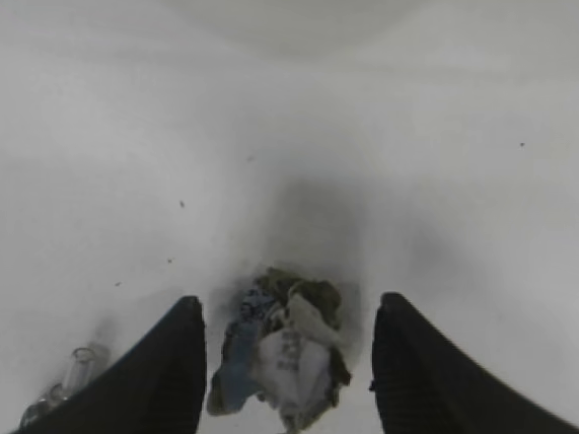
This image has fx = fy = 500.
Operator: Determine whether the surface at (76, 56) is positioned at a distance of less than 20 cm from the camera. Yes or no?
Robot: yes
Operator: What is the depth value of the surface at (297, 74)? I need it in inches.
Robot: 5.0 in
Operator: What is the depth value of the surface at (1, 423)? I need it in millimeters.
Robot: 137 mm
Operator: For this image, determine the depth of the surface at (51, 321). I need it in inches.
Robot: 5.2 in
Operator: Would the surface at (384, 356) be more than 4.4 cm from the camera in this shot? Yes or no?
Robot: yes
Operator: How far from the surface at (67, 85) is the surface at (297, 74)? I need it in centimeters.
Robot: 5.7 cm
